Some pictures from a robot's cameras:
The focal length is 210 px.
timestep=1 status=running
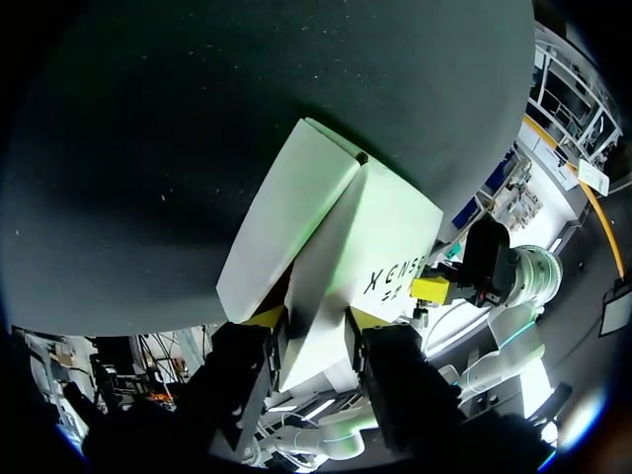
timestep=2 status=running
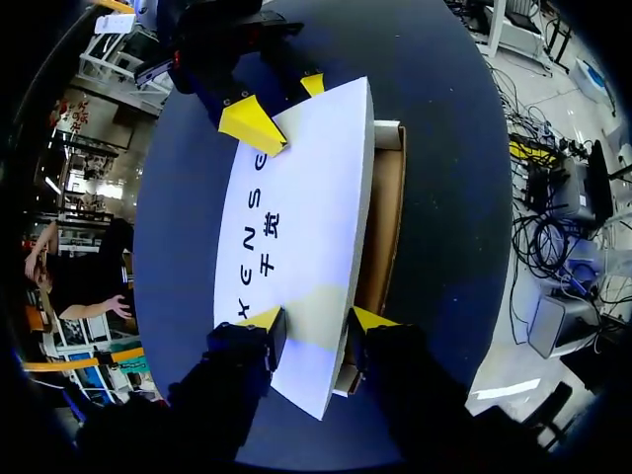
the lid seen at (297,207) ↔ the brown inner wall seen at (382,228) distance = 3 in
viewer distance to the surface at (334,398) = 6 in
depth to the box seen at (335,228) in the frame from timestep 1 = 3 in
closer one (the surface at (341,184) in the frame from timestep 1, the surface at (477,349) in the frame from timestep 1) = The surface at (341,184) in the frame from timestep 1
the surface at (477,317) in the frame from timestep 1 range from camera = 131 in
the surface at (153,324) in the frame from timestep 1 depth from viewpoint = 5 in
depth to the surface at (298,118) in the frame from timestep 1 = 3 in
